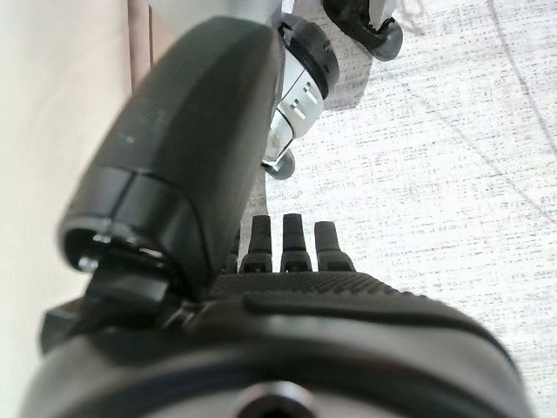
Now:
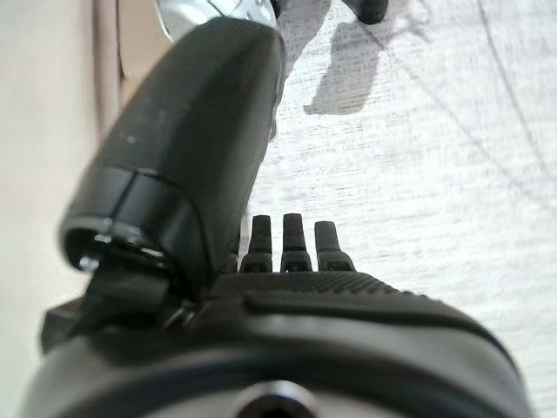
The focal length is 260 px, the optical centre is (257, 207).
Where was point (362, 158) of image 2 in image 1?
[382, 192]
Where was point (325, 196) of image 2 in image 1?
[346, 229]
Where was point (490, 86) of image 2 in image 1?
[506, 119]
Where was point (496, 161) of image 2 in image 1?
[516, 192]
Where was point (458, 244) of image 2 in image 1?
[482, 274]
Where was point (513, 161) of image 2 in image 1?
[532, 191]
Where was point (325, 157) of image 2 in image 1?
[345, 191]
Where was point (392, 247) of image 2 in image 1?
[416, 279]
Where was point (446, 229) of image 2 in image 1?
[470, 260]
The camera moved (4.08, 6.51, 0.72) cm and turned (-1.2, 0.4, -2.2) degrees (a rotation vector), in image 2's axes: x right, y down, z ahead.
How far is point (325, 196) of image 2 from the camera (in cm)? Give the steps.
Match in image 1: (346, 229)
Lens distortion: small
Corrected for the turn = (346, 229) rotated by (1.2, -0.4, 2.2) degrees = (343, 227)
Shift in y = 227 - 196 = 31 px
Pixels from centre = 227 - 207 = 20 px
Depth = (focal length * move down - pixels from centre * move ahead) / shift = (260 * 6.51 - 20 * 0.72) / 31 = (1692.6 - 14.4) / 31 = 1678.2 / 31 = 54.1 cm
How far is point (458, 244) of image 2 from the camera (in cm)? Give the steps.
Match in image 1: (482, 274)
Lens distortion: small
Corrected for the turn = (482, 274) rotated by (1.2, -0.4, 2.2) degrees = (475, 276)
Shift in y = 276 - 244 = 32 px
Pixels from centre = 276 - 207 = 69 px
Depth = (focal length * move down - pixels from centre * move ahead) / shift = (260 * 6.51 - 69 * 0.72) / 32 = (1692.6 - 49.68) / 32 = 1642.92 / 32 = 51.3 cm
